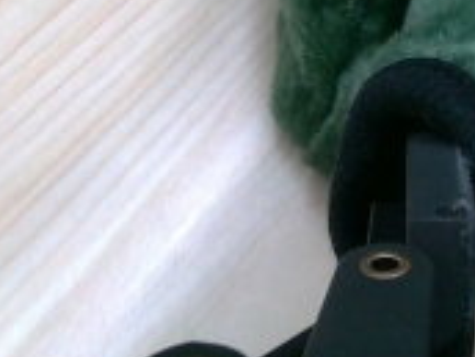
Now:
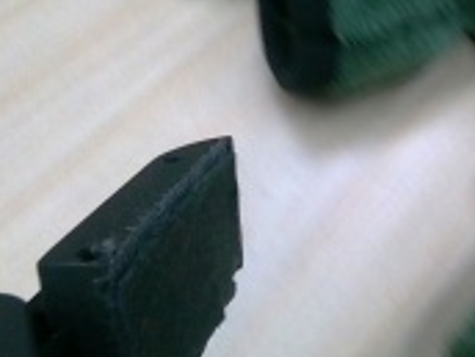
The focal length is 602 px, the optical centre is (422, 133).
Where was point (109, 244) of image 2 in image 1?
on the gripper
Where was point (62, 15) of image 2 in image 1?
out of view
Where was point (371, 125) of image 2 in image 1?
out of view
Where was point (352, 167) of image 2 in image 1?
out of view
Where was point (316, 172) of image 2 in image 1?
out of view
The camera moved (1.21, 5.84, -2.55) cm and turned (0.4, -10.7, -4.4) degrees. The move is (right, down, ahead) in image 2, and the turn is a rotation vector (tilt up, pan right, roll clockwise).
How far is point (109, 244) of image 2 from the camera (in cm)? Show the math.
In image 1: it moves with the camera, so can't triangulate
Depth by eye ≈ 6.0 cm
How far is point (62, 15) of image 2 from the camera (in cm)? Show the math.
In image 1: out of view, so can't triangulate
Depth by eye ≈ 19.3 cm
